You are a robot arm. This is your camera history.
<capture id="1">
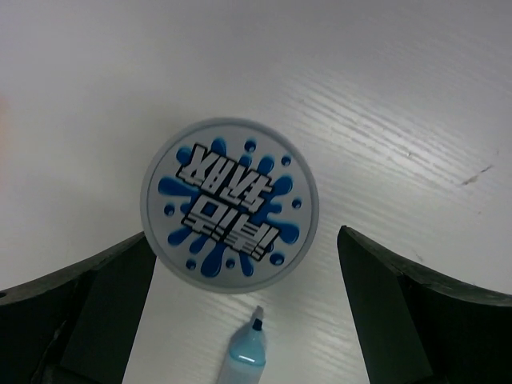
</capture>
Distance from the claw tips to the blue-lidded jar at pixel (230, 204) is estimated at 4.2 cm.
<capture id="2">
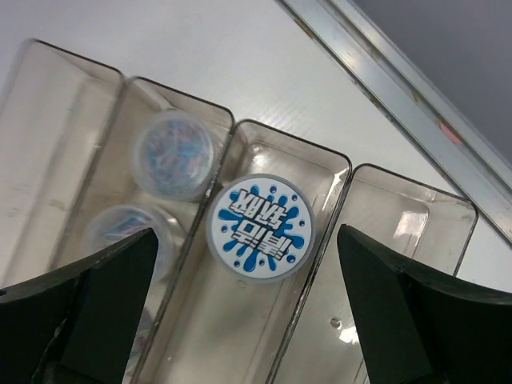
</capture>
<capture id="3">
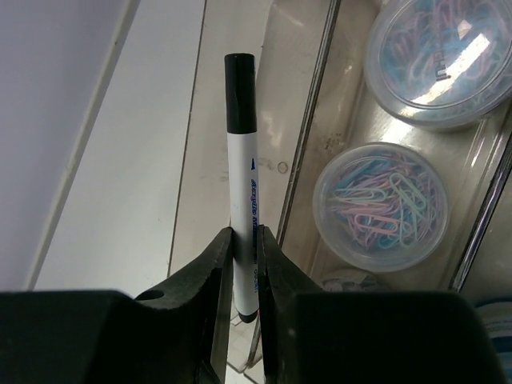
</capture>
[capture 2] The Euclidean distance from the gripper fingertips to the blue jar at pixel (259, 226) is 3.5 cm.
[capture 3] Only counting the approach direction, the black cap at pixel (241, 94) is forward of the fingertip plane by 2.5 cm.
